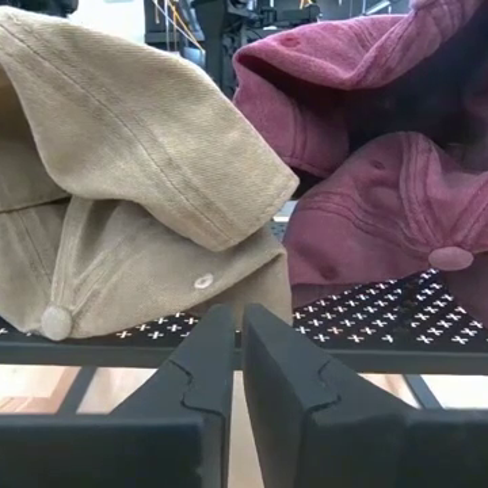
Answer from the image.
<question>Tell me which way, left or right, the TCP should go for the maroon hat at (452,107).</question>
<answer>right</answer>
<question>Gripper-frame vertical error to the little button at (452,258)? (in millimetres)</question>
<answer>down by 31 mm</answer>
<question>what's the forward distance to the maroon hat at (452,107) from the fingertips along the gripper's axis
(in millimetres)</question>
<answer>179 mm</answer>
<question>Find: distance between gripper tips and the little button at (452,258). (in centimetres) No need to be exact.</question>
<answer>17 cm</answer>
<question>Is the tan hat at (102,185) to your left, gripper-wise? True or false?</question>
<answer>true</answer>
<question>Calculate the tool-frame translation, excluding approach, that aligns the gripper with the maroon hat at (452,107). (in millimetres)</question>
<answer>right by 141 mm, then up by 41 mm</answer>
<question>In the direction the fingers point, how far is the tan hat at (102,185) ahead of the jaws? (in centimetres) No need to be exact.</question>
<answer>9 cm</answer>
